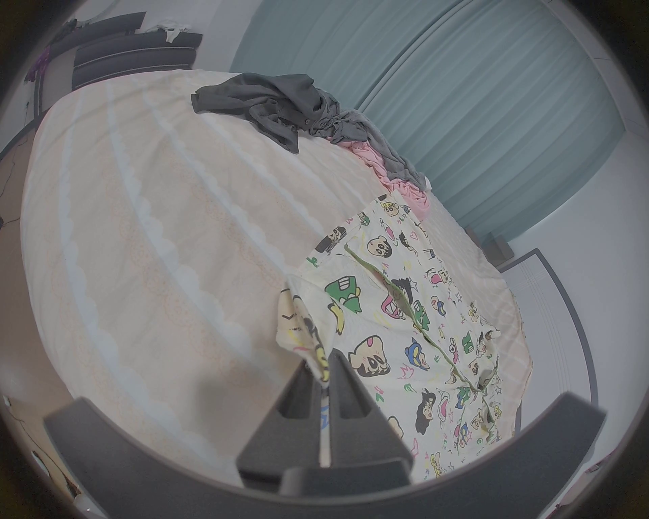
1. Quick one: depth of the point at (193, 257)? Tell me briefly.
It's roughly 12.1 centimetres from the lens.
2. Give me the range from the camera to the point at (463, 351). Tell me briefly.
It's about 26.6 centimetres away.
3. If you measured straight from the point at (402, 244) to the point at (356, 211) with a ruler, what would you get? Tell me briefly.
Around 11.3 centimetres, point to point.
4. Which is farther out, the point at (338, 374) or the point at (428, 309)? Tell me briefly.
My answer is the point at (428, 309).
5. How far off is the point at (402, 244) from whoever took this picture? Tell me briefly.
31.8 centimetres, roughly.
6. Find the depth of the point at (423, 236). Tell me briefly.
Its depth is about 35.6 centimetres.
